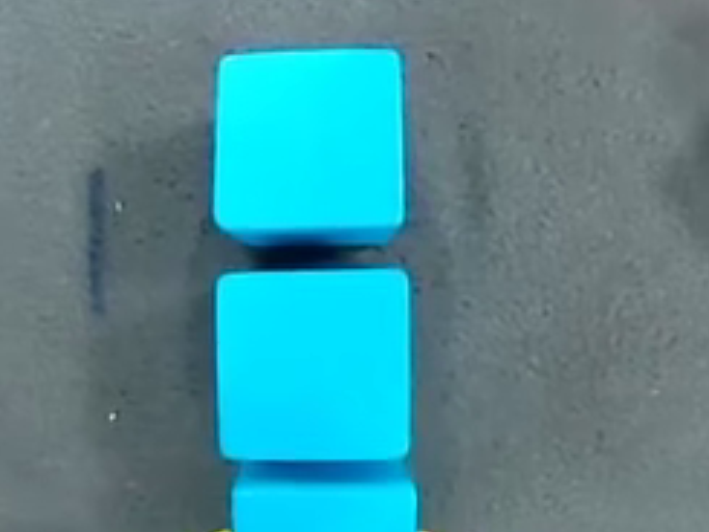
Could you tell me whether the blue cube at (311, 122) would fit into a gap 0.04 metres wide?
yes
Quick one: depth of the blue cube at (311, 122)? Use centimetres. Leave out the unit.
9.3
